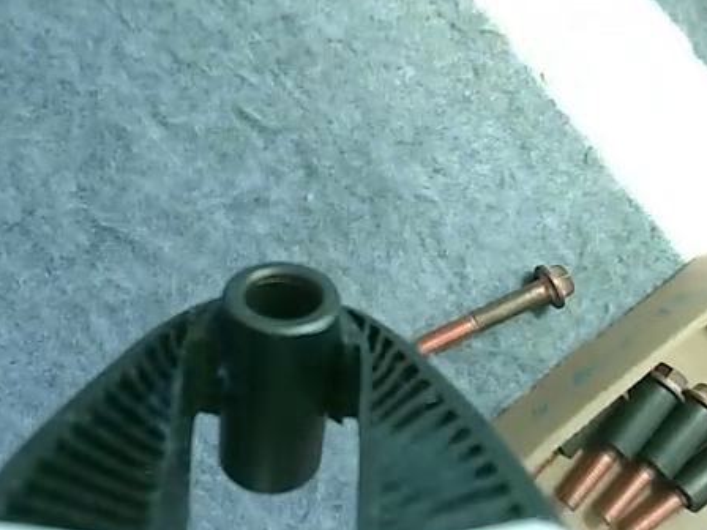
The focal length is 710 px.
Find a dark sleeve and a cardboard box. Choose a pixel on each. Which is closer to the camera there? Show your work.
Dark sleeve: pixel (275, 404), depth ~ 11.4 cm
Cardboard box: pixel (676, 300), depth ~ 30.2 cm
Comparison: 11.4 < 30.2
Closer: dark sleeve
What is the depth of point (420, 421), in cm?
9.5
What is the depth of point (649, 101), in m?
0.34
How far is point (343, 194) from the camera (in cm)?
31.5
